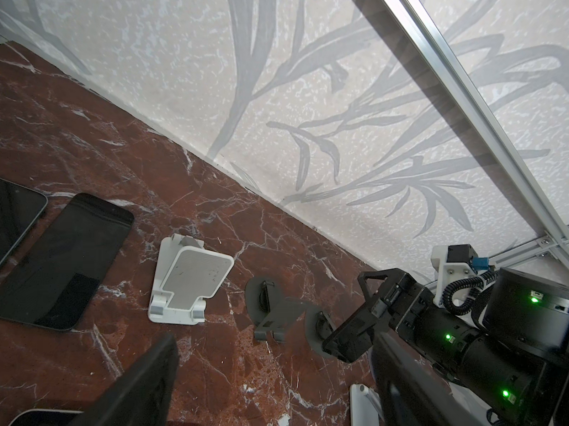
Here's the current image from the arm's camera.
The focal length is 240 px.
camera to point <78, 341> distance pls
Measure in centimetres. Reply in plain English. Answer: Approximately 22.9 cm.
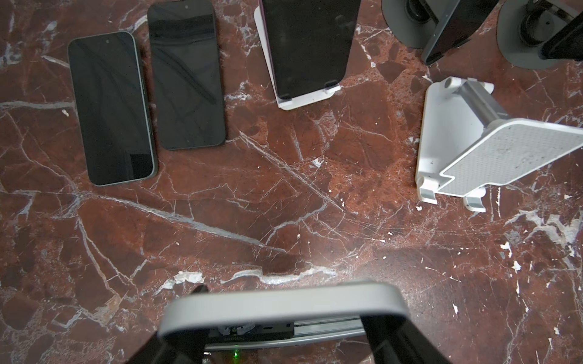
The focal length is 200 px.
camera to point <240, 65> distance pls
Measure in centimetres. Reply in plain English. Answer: Approximately 22.7 cm.
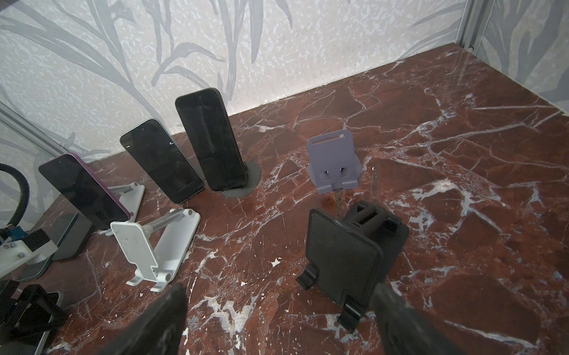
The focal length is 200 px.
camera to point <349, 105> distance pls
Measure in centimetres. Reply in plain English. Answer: Approximately 41.5 cm.
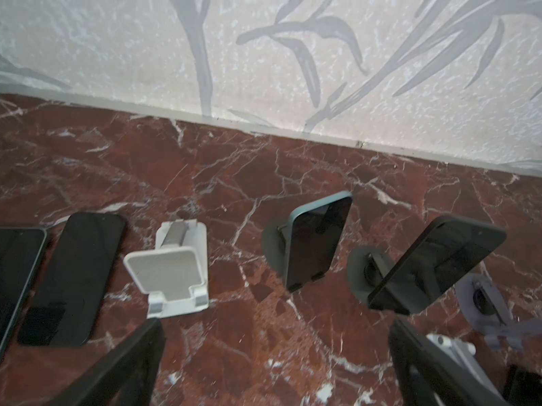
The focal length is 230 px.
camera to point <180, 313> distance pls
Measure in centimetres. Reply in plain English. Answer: Approximately 27.7 cm.
